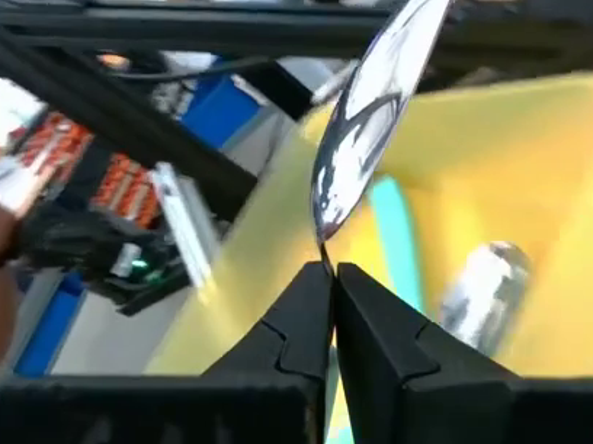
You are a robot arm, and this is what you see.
* **the yellow bin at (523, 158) side relative to gripper (left/right):** Right.
* **the yellow bin approach-axis distance ahead of gripper:** 7.9 cm.
* **the yellow bin vertical displacement from gripper boresight, wrist camera:** Up: 0.8 cm.
